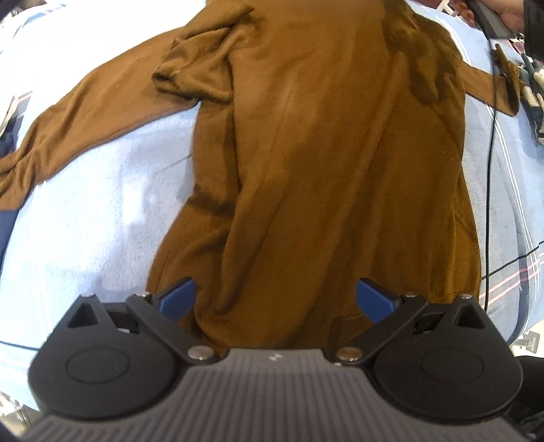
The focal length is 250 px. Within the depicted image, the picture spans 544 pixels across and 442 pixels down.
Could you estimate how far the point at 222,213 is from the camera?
198 millimetres

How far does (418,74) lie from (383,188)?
18.3 centimetres

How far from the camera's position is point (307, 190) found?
0.669 feet

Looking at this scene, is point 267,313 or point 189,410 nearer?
point 189,410

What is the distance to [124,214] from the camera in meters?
0.211

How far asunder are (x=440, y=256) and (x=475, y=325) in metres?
0.171

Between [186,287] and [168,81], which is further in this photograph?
[168,81]

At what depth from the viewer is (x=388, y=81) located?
24.1 centimetres

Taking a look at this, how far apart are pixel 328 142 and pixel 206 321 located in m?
0.180

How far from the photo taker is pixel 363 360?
0.057 metres

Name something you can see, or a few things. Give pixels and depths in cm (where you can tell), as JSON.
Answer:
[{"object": "light blue blanket", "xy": [85, 221], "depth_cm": 20.2}, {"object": "brown long-sleeved shirt", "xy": [323, 153], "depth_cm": 21.2}, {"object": "black cable", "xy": [488, 192]}]

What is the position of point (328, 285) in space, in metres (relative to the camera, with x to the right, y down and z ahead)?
(0.045, 0.055, 0.193)

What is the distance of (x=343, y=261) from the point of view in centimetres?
20.0

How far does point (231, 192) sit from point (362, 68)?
21.2 cm

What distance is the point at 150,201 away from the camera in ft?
0.710

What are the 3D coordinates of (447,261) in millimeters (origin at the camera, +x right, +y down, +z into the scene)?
(178, 45, 207)

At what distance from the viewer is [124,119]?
21.1 cm

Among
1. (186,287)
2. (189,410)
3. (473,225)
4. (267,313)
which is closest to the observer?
(189,410)
